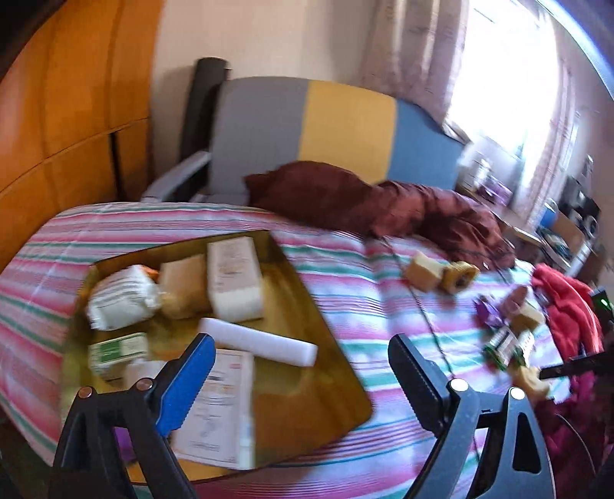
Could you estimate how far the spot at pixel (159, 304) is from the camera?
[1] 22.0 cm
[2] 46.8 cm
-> [1]
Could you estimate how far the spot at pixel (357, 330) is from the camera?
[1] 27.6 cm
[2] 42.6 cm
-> [1]
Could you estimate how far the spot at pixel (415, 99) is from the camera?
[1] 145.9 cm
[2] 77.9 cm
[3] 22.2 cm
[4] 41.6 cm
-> [2]
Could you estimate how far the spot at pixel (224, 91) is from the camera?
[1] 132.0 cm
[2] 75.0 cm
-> [2]
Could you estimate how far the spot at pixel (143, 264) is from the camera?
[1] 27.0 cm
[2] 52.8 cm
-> [1]
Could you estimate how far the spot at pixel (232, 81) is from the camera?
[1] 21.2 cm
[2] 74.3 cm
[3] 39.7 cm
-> [2]
